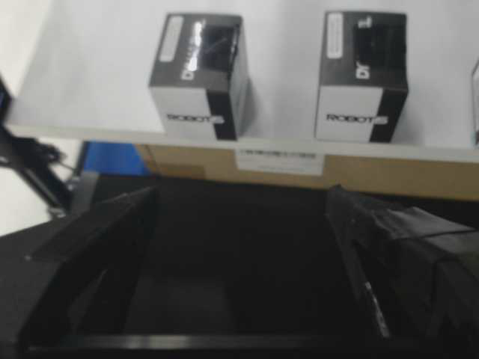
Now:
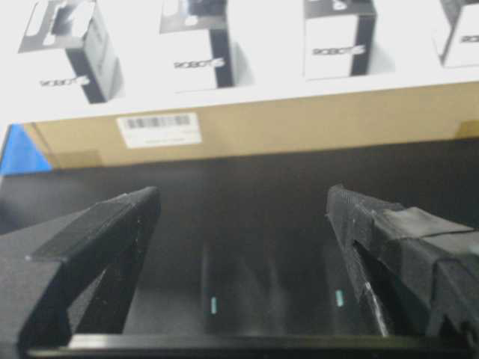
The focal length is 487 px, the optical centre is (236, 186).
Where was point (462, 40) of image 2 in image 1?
out of view
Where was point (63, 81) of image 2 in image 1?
[195, 118]
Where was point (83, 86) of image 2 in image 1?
[215, 124]
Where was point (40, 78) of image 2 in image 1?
[169, 112]
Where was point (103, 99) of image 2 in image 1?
[234, 138]
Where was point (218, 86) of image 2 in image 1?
[371, 142]
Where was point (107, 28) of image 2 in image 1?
[245, 50]
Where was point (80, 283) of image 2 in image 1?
on the gripper
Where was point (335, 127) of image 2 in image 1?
out of view
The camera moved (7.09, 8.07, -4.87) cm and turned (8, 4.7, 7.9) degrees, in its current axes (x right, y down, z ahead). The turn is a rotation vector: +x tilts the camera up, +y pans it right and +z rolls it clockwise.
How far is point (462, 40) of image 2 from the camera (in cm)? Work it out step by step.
Same point in image 1: out of view, so can't triangulate
Depth by eye ≈ 34.9 cm
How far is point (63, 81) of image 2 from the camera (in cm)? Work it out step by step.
Same point in image 1: (195, 118)
Lens distortion: small
With the camera's turn undone = (195, 118) rotated by (-8, -4.7, -7.9) degrees = (151, 195)
Disparity in y = 195 - 81 = 114 px
Pixels from centre = 195 - 186 = 9 px
Depth = (focal length · move down - pixels from centre · move ahead) / disparity = (487 · 8.07 - 9 · (-4.87)) / 114 = (3930.09 - (-43.83)) / 114 = 3973.92 / 114 = 34.9 cm
